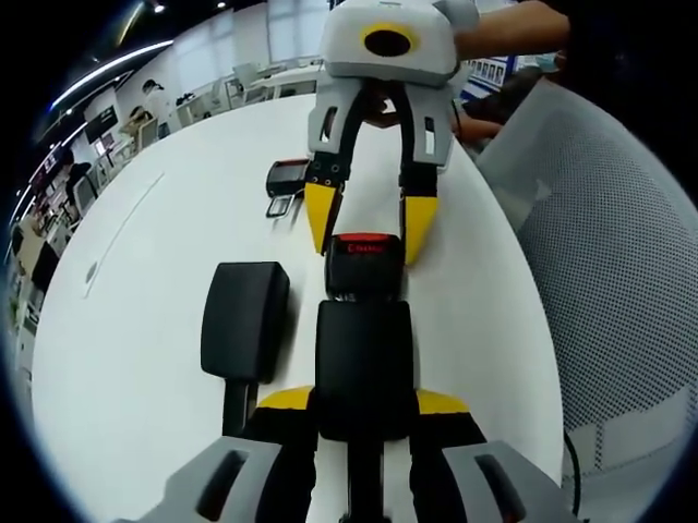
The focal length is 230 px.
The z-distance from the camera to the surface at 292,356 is 14cm.
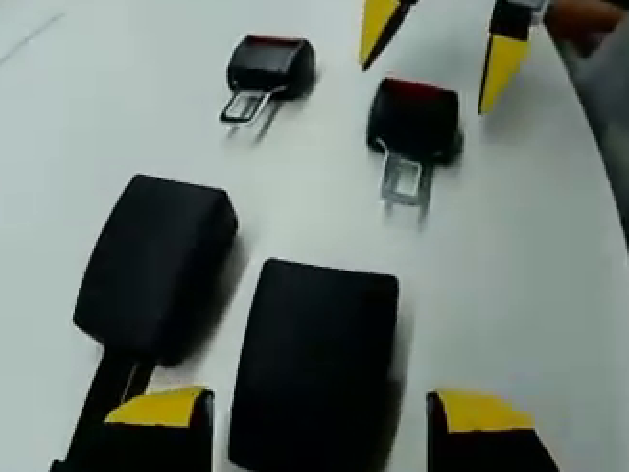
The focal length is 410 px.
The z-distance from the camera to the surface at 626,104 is 25cm.
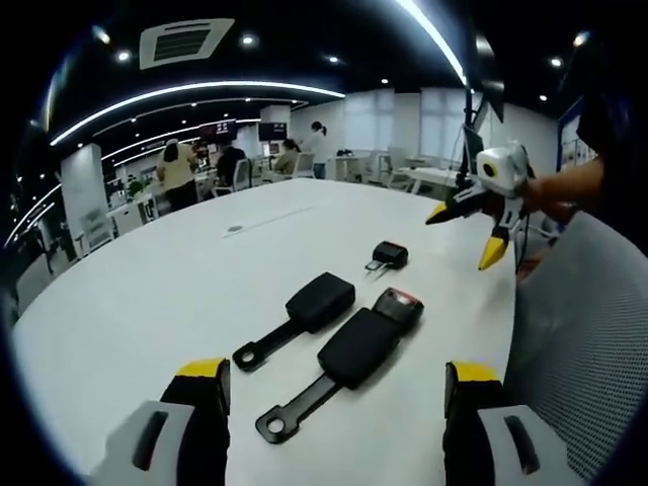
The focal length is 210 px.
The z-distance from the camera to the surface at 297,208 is 60cm.
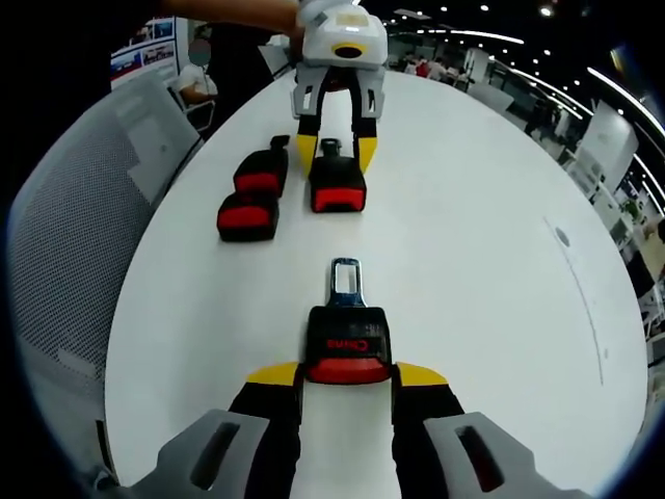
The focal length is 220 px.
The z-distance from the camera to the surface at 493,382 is 13cm.
